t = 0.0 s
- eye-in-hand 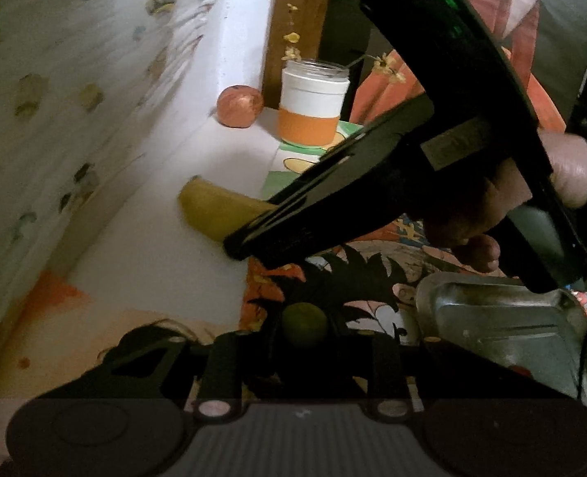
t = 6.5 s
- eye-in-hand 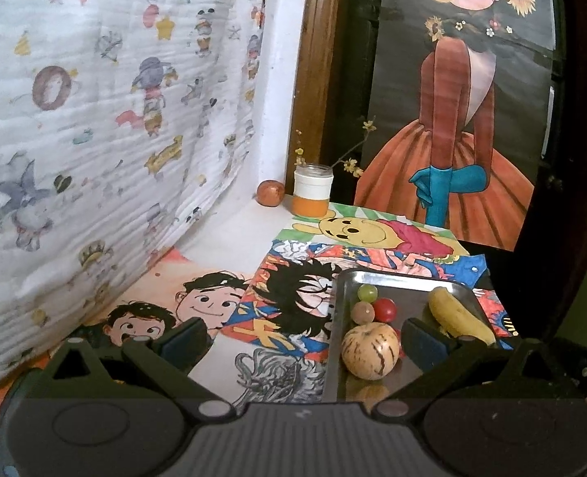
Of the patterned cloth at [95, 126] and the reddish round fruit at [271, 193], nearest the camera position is the patterned cloth.
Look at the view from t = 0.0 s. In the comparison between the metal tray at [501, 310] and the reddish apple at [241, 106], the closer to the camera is the metal tray.
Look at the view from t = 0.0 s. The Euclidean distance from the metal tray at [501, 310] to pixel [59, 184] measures thirteen inches.
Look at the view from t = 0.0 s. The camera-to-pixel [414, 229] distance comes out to ten inches.
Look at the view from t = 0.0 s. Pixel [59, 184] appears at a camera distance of five inches.
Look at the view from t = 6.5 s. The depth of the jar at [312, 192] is twenty-five inches.
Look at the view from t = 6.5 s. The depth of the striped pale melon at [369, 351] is nine inches.
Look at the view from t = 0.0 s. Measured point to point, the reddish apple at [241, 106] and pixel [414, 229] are eleven inches apart.
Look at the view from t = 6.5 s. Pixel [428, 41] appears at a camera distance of twenty-eight inches.
